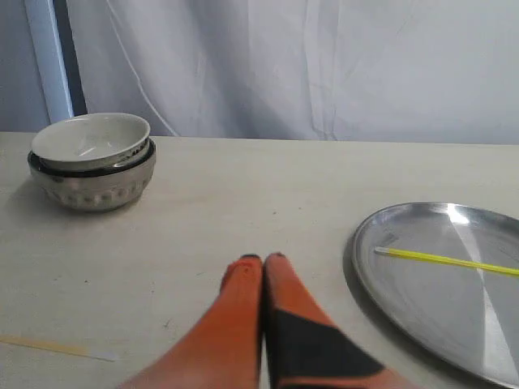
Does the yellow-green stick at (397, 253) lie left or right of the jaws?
Right.
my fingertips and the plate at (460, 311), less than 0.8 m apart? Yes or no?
Yes.
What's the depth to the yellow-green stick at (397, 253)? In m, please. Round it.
About 0.44 m.
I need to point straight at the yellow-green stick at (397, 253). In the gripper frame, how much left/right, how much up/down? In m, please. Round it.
0.15 m right; 0.16 m down.
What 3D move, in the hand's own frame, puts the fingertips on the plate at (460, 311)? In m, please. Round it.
0.19 m right; 0.18 m down; 0.21 m forward.
